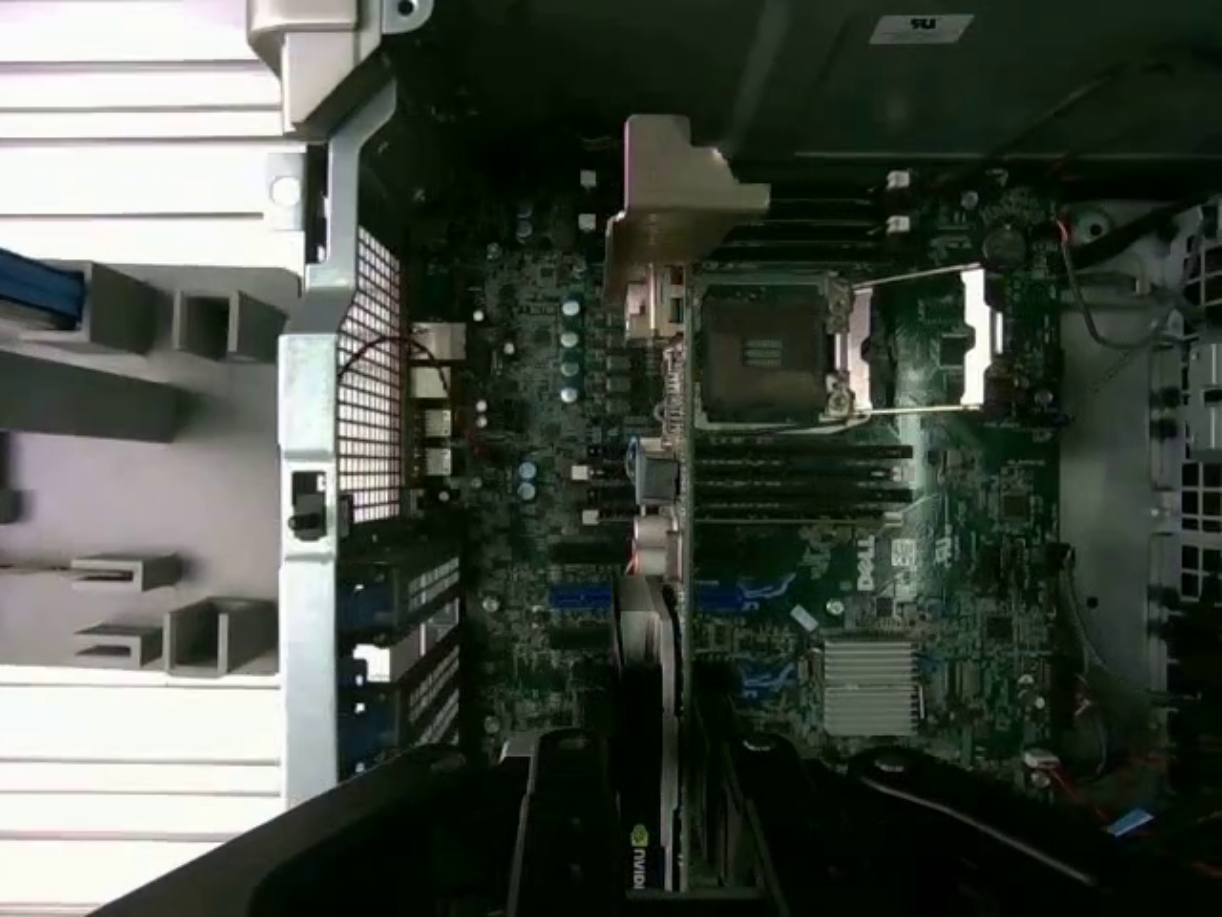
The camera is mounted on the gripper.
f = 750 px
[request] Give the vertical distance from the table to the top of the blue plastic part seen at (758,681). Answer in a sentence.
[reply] It reaches 0.018 m.
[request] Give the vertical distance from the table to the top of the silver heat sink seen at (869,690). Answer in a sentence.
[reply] Its top is 0.021 m up.
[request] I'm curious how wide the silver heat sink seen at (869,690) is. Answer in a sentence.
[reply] It measures about 0.043 m.
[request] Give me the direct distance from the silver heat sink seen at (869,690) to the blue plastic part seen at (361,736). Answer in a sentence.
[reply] They're about 0.230 m apart.
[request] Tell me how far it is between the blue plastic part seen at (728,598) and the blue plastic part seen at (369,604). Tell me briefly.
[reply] About 0.176 m apart.
